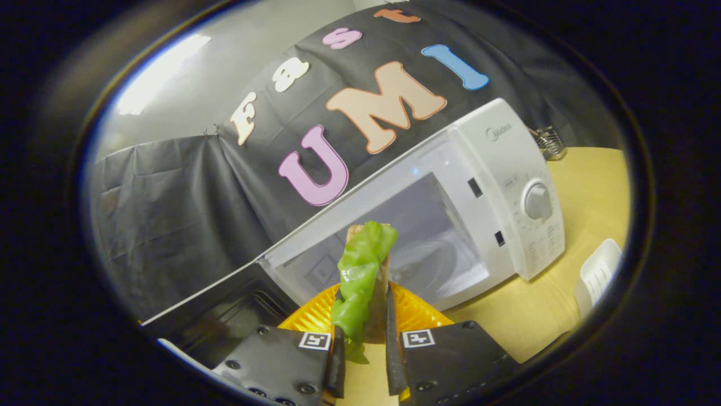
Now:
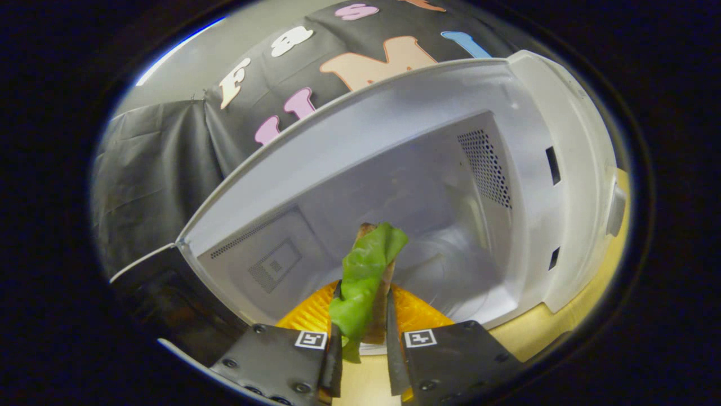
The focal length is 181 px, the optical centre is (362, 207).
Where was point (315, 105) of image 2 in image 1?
[329, 141]
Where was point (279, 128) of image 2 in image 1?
[301, 163]
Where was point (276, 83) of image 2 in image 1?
[289, 120]
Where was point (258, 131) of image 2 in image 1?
[281, 166]
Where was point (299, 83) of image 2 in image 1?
[310, 120]
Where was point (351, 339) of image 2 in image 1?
on the gripper
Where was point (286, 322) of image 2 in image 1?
on the gripper
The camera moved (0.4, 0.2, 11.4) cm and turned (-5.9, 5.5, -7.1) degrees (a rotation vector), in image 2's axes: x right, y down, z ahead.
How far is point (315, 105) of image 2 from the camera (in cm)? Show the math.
In image 1: (329, 141)
Lens distortion: too large to triangulate
Estimated depth ~ 46.7 cm
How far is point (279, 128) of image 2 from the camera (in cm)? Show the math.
In image 1: (301, 163)
Lens distortion: too large to triangulate
Estimated depth ~ 52.0 cm
